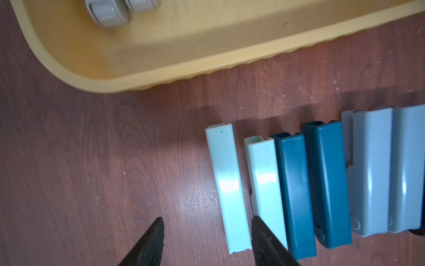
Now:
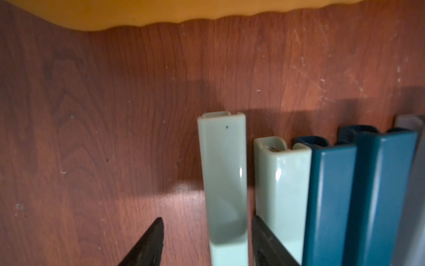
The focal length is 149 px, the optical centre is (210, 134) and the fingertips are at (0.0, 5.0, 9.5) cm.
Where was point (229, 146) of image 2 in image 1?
[225, 143]
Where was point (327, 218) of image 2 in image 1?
[294, 183]
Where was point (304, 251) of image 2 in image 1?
[284, 212]
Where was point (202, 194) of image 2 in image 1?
[213, 180]
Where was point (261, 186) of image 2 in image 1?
[249, 168]
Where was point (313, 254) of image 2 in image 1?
[290, 212]
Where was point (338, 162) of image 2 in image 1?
[293, 146]
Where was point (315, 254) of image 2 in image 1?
[292, 212]
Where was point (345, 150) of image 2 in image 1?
[296, 138]
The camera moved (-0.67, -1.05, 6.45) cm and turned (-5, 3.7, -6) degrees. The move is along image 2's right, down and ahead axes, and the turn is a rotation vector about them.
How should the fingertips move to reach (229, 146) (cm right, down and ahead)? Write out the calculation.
Same point in image 1: (225, 143)
Lens distortion: small
With the camera's turn undone = (225, 143) rotated by (5, -3.7, 6) degrees = (215, 131)
Parallax in y = 131 - 146 = -15 px
Pixels from centre = 131 - 134 = -3 px
Depth = (focal length * move down - pixels from centre * move ahead) / parallax = (149 * (-1.05) - (-3) * 6.45) / (-15) = (-156.45 - (-19.35)) / (-15) = -137.1 / (-15) = 9.1 cm
Right of the camera = (x - centre x) * depth / focal length = (229 - 210) * 9.1 / 149 = 1.2 cm
Down from the camera = (y - centre y) * depth / focal length = (146 - 134) * 9.1 / 149 = 0.7 cm
Offset = (right, down, depth) - fingertips = (1.2, 0.7, 9.1) - (0.0, 5.0, 9.5) = (1.2, -4.3, -0.4) cm
If I closed now, would that point be between the fingertips? no
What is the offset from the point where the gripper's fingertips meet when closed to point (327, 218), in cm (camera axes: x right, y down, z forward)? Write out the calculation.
Same point in image 1: (294, 183)
Lens distortion: small
With the camera's turn undone = (294, 183) rotated by (5, -3.7, 6) degrees = (275, 175)
Parallax in x = 275 - 327 = -52 px
Pixels from centre = 275 - 210 = 65 px
Depth = (focal length * move right - pixels from centre * move ahead) / parallax = (149 * (-0.67) - 65 * 6.45) / (-52) = (-99.83 - 419.25) / (-52) = -519.08 / (-52) = 10.0 cm
Right of the camera: about 7.9 cm
Down from the camera: about 5.3 cm
Offset = (right, down, depth) - fingertips = (7.9, 5.3, 10.0) - (0.0, 5.0, 9.5) = (7.9, 0.3, 0.5) cm
If I closed now, would that point be between the fingertips? no
